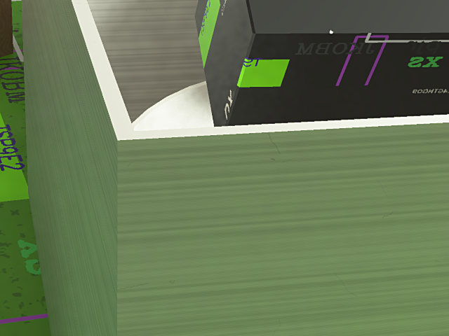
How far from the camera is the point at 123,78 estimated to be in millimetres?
729

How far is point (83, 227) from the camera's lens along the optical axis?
41.3 centimetres

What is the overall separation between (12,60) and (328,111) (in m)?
0.553

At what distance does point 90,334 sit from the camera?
1.341ft

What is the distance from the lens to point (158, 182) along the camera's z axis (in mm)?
316

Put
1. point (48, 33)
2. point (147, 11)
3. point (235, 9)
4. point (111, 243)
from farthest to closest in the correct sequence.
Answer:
point (147, 11), point (48, 33), point (235, 9), point (111, 243)

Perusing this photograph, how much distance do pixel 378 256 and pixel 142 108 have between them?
414 millimetres

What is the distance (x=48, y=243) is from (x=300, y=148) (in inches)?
11.60

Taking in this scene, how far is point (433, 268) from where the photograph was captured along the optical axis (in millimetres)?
347

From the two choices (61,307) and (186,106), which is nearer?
(61,307)

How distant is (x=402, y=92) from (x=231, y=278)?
135 millimetres

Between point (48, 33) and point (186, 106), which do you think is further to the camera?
point (186, 106)

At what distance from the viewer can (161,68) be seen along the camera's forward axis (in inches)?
28.80

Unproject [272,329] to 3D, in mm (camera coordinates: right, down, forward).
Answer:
(14, 46, 345)

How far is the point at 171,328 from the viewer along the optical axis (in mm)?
337

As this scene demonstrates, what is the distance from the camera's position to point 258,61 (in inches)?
16.16

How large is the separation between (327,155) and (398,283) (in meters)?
0.048

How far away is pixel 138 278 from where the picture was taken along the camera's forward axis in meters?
0.328

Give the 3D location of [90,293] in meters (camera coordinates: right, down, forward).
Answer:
(-0.044, 0.042, 0.403)

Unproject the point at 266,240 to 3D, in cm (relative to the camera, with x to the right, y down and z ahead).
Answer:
(1.1, 2.0, 33.1)

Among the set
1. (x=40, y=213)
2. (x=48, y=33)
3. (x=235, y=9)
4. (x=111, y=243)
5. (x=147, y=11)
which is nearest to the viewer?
(x=111, y=243)

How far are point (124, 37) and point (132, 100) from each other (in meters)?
0.041
